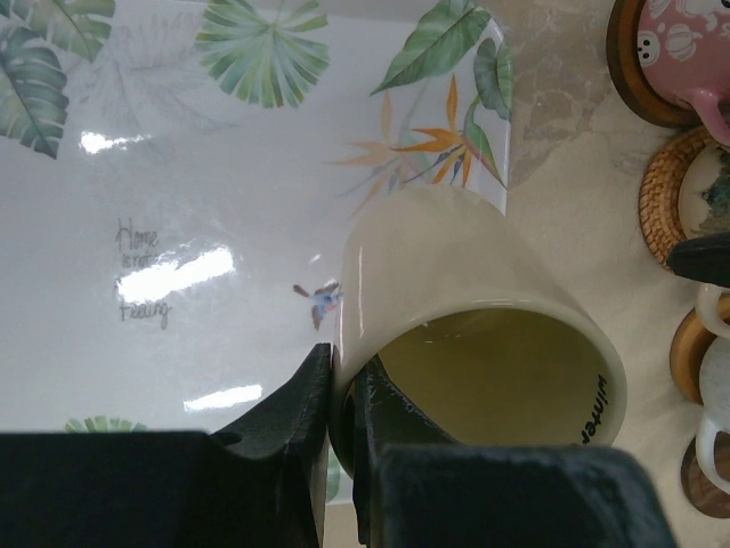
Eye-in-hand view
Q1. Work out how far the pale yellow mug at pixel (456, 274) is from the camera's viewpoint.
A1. 11.2 cm

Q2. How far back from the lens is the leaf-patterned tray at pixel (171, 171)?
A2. 24.6 cm

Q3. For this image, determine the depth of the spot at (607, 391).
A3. 11.8 cm

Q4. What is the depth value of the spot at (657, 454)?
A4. 34.3 cm

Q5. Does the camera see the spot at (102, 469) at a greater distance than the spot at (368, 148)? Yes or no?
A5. no

